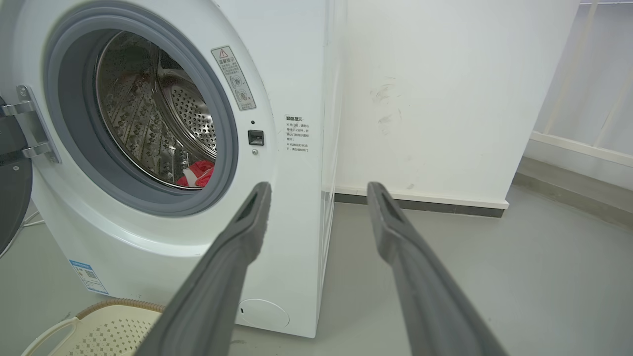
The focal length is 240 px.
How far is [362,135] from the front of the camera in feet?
2.999

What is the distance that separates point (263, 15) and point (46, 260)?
1.034 metres

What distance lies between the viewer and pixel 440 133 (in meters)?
0.858

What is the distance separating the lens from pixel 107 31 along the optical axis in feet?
1.220

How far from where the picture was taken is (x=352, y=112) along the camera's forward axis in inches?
34.73

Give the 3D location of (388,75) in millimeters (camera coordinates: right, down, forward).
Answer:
(244, -331, 805)

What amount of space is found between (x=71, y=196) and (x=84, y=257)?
169 mm

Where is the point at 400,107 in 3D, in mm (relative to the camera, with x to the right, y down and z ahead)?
(298, -237, 843)

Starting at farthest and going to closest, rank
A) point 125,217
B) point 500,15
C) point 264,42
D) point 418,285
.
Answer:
point 500,15 → point 125,217 → point 264,42 → point 418,285

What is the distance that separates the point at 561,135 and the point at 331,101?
149.5 cm

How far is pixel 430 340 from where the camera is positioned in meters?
0.058

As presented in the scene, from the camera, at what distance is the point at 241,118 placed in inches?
13.55

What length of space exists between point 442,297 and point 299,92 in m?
0.272

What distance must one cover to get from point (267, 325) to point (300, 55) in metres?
0.552

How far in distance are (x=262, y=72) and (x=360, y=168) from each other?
2.405 feet

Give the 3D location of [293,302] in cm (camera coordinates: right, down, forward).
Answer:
(-4.2, 25.6, 48.8)

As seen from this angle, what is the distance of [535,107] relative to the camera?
0.765 metres

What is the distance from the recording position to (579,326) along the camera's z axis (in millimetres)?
573

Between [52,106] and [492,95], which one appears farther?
[492,95]

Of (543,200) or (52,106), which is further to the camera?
(543,200)

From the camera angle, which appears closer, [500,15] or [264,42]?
[264,42]

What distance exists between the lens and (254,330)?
0.569 metres

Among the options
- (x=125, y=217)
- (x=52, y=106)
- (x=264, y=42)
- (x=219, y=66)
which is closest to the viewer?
(x=264, y=42)
